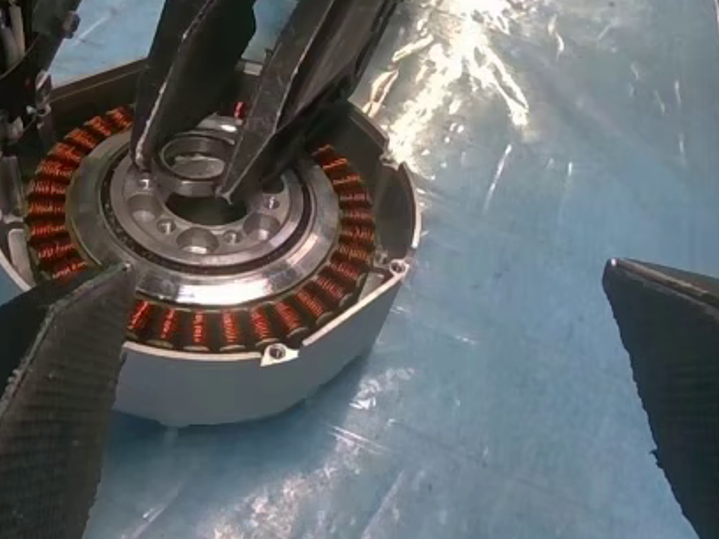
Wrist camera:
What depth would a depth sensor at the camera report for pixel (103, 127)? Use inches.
5.9
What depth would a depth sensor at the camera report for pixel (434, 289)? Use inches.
6.8
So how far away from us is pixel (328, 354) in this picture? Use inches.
5.2
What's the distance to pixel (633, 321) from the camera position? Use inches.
3.8
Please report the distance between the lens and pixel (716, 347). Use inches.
3.1
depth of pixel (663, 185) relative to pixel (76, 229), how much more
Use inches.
4.1
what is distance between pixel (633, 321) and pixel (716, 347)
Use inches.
0.7
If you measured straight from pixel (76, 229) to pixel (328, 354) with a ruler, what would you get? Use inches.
2.1
